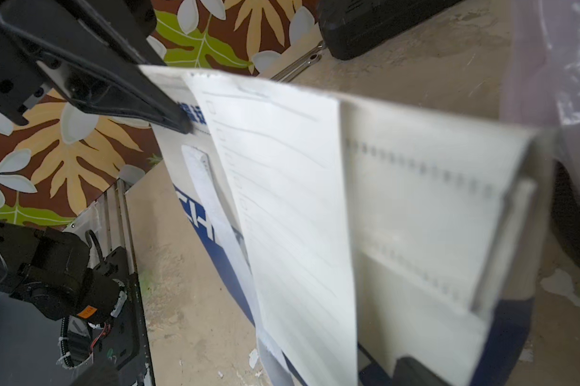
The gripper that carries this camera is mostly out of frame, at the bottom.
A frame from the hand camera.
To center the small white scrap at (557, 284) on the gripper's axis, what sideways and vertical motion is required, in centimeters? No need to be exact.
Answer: right by 24 centimeters, then down by 8 centimeters
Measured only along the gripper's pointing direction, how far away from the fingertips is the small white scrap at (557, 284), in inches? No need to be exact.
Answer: approx. 5 inches
